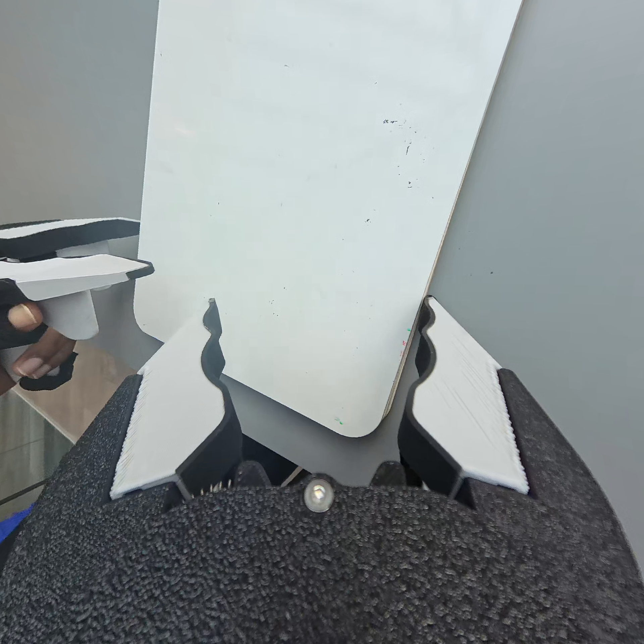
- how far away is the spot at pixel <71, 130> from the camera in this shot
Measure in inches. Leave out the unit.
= 11.0
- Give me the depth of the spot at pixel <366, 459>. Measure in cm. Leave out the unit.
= 17.3
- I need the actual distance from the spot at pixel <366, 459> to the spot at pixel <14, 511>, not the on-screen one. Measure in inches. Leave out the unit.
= 121.1
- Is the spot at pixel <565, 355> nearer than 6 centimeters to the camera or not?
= no
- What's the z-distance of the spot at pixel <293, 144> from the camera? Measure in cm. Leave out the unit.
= 15.9
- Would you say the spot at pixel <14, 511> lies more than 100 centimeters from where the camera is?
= yes
